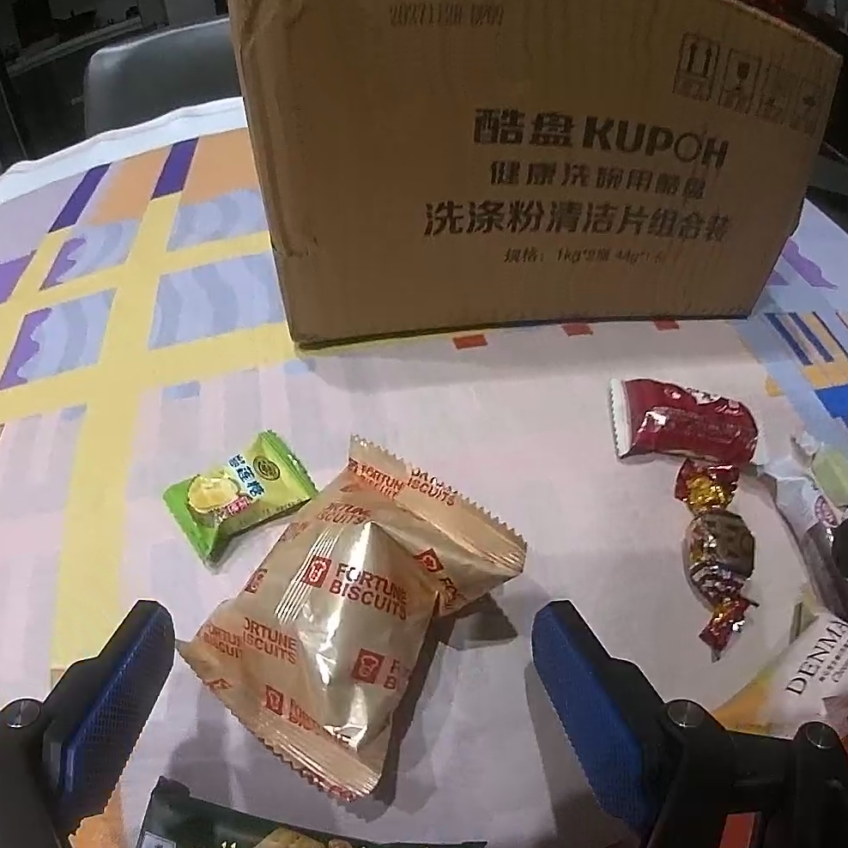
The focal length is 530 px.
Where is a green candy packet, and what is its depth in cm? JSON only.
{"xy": [261, 484], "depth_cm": 16.2}
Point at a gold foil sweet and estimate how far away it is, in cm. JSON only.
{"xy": [313, 651], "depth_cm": 10.9}
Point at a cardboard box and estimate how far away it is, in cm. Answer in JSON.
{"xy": [485, 132], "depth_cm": 13.6}
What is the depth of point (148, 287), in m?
0.253
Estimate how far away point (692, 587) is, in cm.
13.9
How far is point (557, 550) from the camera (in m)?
0.152
